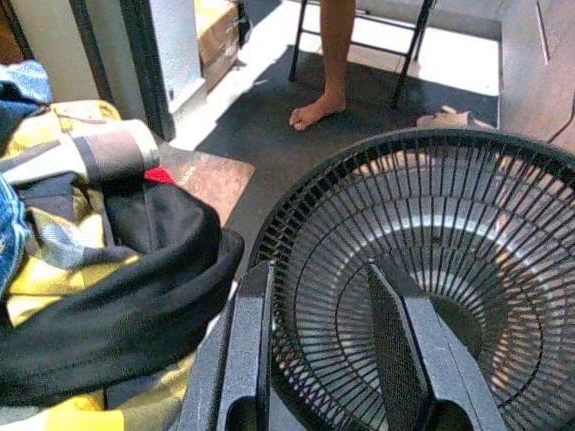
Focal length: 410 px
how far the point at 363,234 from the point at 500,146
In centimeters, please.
That's roughly 12.6 centimeters.
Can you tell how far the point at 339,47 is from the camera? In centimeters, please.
About 110.4 centimeters.
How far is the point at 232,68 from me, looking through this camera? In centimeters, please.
The point at 232,68 sits about 132.2 centimeters away.
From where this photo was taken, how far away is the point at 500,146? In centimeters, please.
31.2 centimeters, roughly.
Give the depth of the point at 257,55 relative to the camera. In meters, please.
Roughly 1.389 meters from the viewpoint.
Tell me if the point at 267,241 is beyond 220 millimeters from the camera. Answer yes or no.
Yes.
